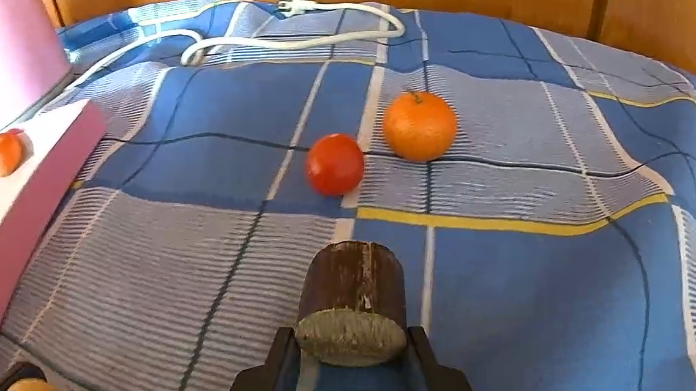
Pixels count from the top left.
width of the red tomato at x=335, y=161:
2.8 cm
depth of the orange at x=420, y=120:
18.0 cm
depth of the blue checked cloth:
13.9 cm
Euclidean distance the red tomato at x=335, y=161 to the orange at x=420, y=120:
4.9 cm
